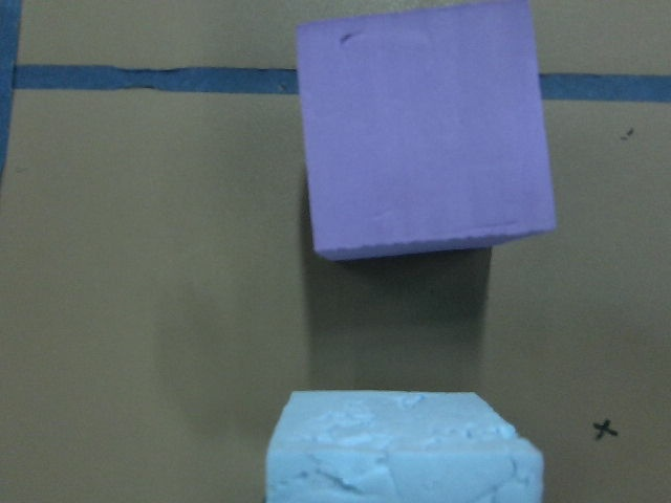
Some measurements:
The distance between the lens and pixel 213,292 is 182 mm.
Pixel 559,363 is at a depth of 173 mm.
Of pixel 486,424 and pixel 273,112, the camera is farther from pixel 273,112.
